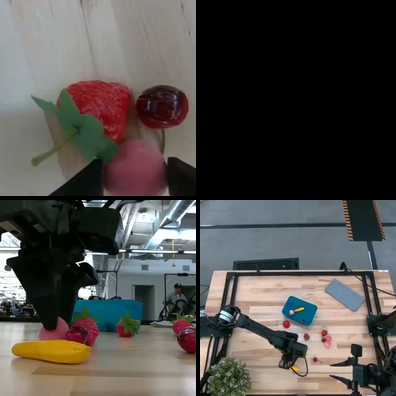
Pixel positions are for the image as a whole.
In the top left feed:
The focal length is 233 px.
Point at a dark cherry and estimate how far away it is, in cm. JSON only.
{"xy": [162, 107], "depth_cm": 10.2}
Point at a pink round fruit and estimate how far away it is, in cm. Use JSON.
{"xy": [134, 173], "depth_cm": 9.9}
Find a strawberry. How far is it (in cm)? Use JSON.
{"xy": [95, 112], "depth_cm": 9.0}
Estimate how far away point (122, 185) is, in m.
0.100
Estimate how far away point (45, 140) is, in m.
0.119
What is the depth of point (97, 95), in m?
0.093
